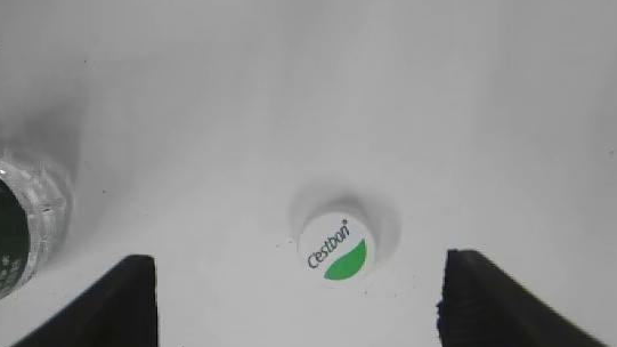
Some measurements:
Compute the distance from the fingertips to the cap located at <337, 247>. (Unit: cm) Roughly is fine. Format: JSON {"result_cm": 9}
